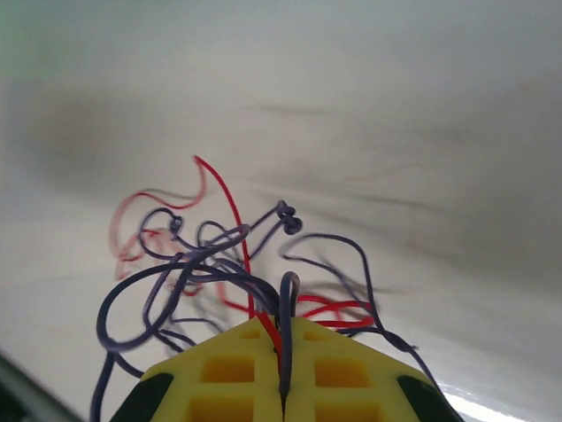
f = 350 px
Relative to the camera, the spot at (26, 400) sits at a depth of 0.324 m.
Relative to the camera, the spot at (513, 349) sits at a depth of 0.137 m.
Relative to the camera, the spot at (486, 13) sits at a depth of 0.143 m.
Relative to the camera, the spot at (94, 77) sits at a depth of 0.276 m.
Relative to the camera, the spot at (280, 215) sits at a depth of 0.190 m.
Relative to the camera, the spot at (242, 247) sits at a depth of 0.202 m.
